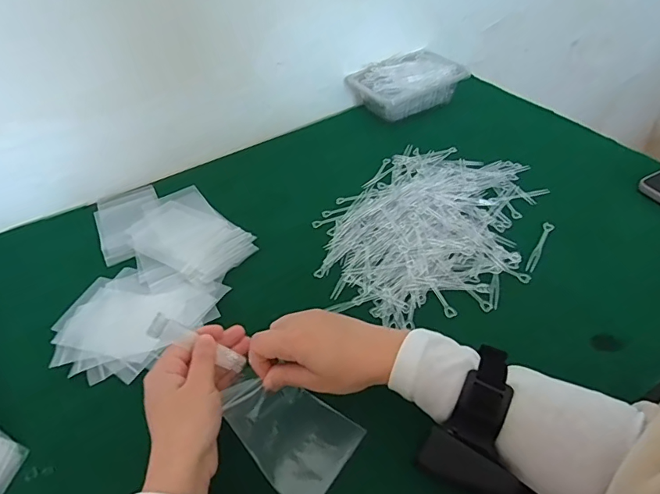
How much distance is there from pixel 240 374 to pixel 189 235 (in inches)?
9.44

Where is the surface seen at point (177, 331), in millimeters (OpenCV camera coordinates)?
(-131, 72, 401)

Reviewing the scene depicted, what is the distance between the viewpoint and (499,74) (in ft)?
3.551

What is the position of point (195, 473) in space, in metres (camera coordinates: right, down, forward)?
(-0.096, 0.161, 0.337)

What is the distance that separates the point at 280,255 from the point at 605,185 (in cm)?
43.3

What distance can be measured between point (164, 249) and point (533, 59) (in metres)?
0.932

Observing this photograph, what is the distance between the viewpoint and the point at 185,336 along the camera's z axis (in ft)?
1.321

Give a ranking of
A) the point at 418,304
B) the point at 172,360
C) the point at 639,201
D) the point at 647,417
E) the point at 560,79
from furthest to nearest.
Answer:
the point at 560,79, the point at 639,201, the point at 418,304, the point at 172,360, the point at 647,417

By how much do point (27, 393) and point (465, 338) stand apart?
2.079 feet

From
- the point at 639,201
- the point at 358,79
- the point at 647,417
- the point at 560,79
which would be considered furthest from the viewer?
the point at 560,79

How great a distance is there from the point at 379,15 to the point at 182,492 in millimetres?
742

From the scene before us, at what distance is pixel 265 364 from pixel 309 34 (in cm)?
57.5

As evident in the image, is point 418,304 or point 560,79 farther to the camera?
point 560,79

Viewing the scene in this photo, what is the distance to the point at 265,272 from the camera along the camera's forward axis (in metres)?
0.545

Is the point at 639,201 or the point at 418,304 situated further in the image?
the point at 639,201

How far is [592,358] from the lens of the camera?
1.425 feet

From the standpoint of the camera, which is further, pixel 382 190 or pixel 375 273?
pixel 382 190

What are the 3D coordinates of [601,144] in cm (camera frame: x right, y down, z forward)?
(38.0, -14.3, 62.9)

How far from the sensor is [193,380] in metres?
0.368

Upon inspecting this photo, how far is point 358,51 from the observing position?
78.2 centimetres

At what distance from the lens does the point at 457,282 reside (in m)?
0.500

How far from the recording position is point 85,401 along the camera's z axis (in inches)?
29.36

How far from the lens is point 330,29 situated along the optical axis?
75.3 centimetres
